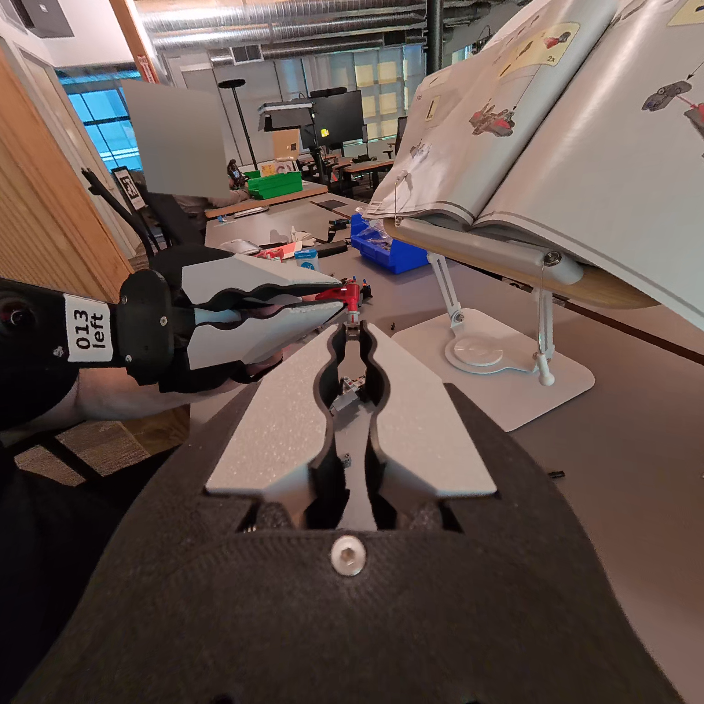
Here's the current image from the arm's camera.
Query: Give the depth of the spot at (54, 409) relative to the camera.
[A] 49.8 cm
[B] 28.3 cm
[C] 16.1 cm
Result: [B]
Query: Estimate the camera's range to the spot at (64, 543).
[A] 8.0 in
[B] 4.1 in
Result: [A]
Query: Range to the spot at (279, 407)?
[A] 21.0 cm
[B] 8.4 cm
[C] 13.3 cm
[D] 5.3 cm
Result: [B]
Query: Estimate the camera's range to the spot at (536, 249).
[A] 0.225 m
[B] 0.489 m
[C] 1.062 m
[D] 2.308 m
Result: [A]
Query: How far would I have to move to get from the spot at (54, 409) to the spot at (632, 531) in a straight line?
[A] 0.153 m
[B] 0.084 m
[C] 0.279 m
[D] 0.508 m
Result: [D]
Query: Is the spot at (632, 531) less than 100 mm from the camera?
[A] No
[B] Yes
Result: [A]
